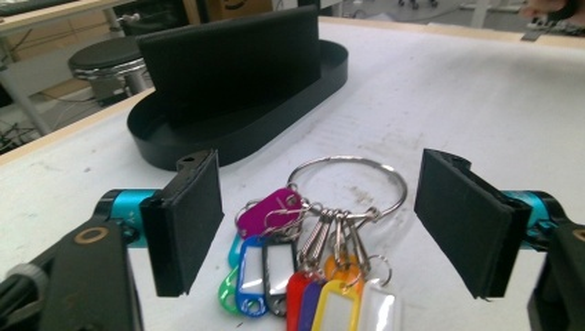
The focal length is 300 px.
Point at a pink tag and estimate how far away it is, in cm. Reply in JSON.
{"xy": [275, 211], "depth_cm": 19.5}
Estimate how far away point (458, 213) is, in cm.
8.5
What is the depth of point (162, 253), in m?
0.074
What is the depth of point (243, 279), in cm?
17.5
